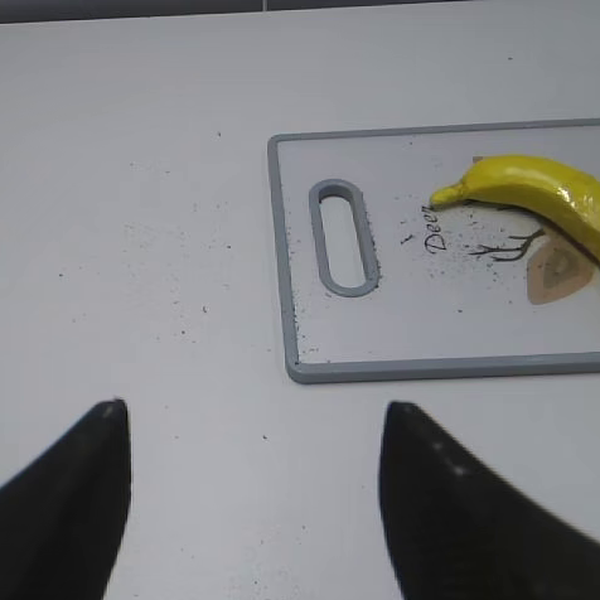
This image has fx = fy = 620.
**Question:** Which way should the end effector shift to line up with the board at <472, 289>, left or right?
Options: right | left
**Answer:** right

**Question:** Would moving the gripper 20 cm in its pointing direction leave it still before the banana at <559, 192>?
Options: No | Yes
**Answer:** Yes

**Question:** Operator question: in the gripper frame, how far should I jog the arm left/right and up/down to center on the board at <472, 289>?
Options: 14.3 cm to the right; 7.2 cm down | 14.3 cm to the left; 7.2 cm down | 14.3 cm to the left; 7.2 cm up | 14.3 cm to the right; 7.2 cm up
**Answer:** 14.3 cm to the right; 7.2 cm down

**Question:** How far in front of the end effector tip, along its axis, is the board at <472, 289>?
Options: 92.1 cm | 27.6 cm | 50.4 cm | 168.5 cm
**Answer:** 27.6 cm

